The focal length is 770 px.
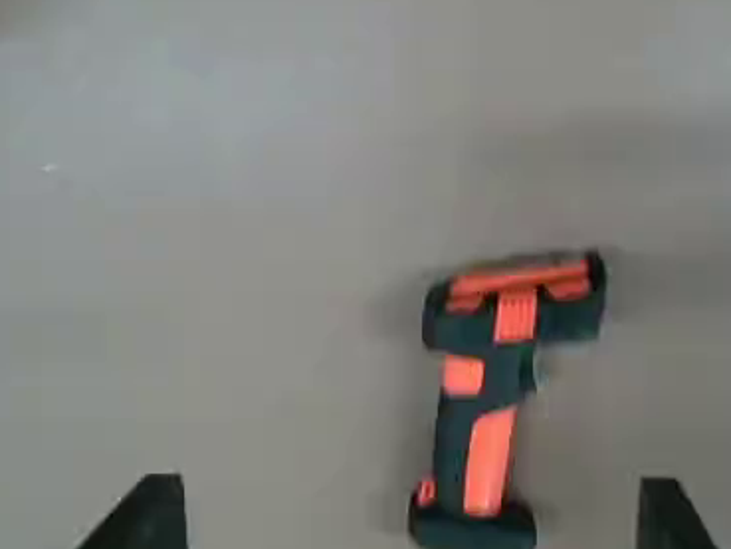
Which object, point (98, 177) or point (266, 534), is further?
point (266, 534)

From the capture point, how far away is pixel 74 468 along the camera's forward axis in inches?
20.31

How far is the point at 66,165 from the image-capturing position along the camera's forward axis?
0.48 m

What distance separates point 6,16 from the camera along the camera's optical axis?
0.47 m

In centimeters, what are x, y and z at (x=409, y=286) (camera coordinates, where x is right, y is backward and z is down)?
(2.8, -47.2, 0.7)

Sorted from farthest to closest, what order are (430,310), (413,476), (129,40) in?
(413,476) → (129,40) → (430,310)

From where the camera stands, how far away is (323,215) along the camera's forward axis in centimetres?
46.9

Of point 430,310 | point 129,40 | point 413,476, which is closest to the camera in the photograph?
point 430,310

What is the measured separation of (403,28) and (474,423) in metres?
0.23

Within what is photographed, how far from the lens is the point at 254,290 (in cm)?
48.2

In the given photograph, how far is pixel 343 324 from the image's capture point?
0.48m

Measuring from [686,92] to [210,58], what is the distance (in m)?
0.28

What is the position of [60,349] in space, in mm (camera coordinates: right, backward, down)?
(-187, -502, 46)

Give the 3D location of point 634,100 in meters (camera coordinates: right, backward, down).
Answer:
(0.160, -0.437, -0.104)

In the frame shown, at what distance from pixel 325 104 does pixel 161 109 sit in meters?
0.10

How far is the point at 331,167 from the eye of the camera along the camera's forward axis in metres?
0.46

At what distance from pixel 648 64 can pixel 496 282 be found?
0.519 ft

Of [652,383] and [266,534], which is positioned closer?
[652,383]

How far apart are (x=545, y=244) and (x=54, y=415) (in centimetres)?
32.5

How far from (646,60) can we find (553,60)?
5.5 cm

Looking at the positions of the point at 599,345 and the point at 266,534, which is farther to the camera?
the point at 266,534

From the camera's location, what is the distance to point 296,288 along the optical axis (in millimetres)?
480

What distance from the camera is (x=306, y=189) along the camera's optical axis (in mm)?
467
